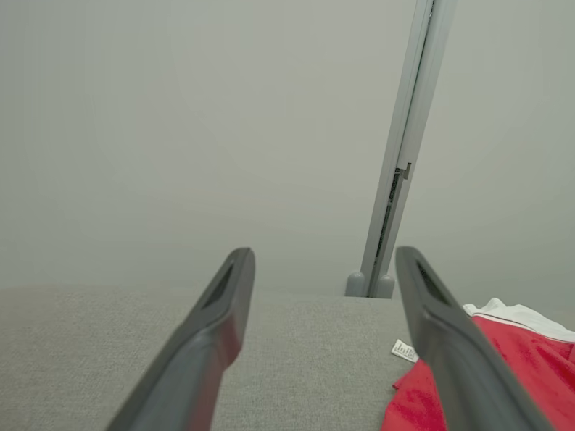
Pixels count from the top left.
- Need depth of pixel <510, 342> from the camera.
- About 355 mm.
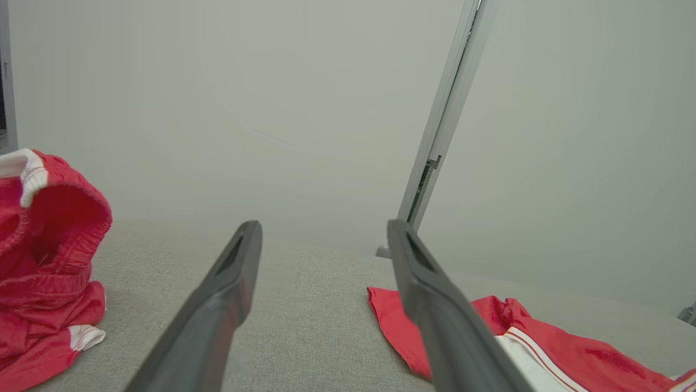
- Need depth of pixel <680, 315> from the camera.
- About 1004 mm.
